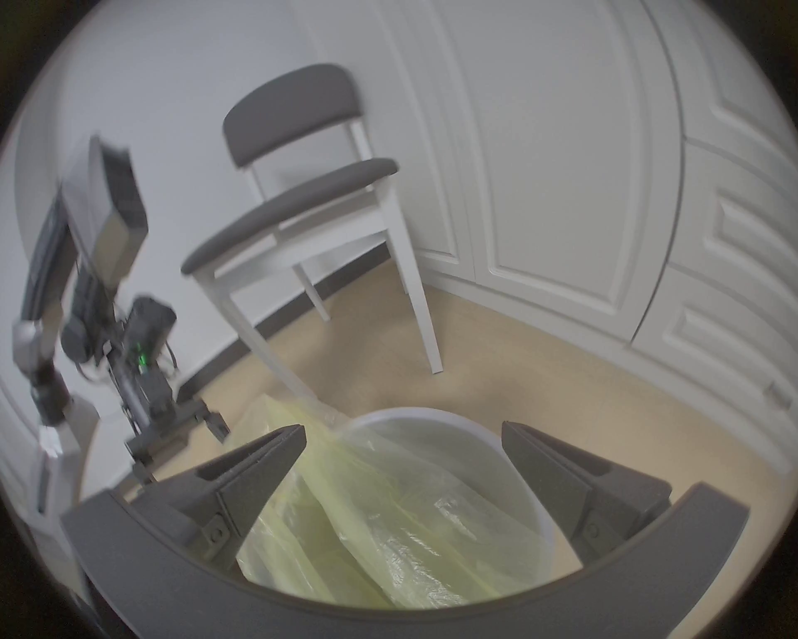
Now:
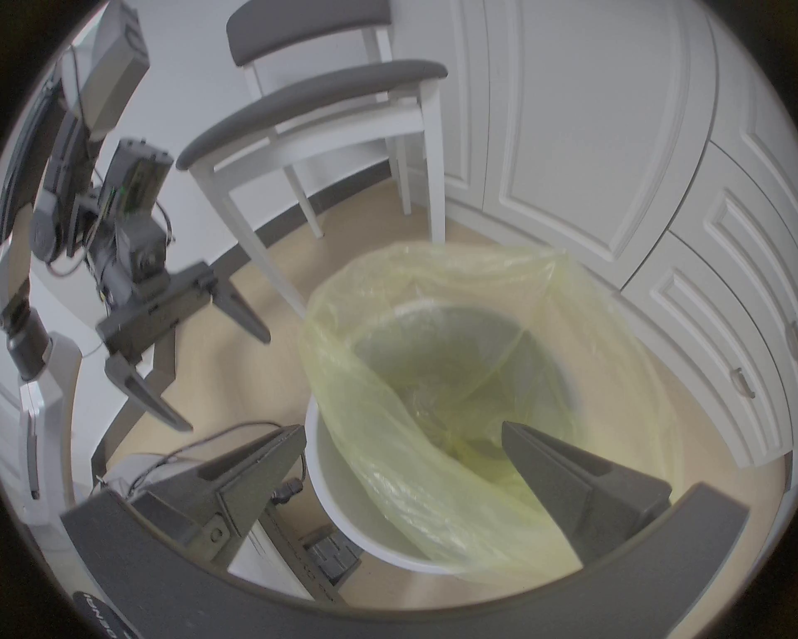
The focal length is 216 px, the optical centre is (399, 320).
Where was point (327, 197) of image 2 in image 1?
[335, 281]
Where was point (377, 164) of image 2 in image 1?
[377, 246]
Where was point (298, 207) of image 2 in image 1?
[304, 295]
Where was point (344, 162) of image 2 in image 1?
[348, 247]
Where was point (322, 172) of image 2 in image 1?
[327, 259]
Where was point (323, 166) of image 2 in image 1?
[328, 253]
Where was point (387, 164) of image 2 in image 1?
[384, 246]
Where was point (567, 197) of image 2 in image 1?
[553, 257]
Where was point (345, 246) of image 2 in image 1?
[349, 329]
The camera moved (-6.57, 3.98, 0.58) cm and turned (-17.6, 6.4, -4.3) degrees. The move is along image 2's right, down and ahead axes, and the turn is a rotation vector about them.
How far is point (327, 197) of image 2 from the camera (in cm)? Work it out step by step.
Match in image 1: (335, 281)
Lens distortion: too large to triangulate
Depth by eye ≈ 80.6 cm
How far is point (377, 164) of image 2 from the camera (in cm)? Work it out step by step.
Match in image 1: (377, 246)
Lens distortion: too large to triangulate
Depth by eye ≈ 84.0 cm
